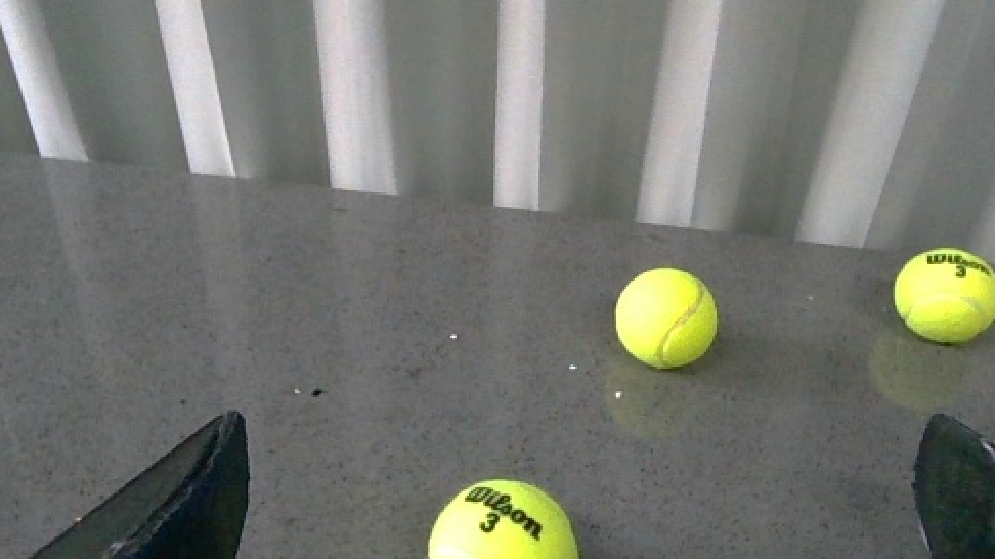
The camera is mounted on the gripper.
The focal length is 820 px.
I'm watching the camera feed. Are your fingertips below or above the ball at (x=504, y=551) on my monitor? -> above
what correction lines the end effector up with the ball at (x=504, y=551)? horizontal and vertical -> left: 7 mm, down: 208 mm
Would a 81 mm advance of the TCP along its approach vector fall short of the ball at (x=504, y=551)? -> yes
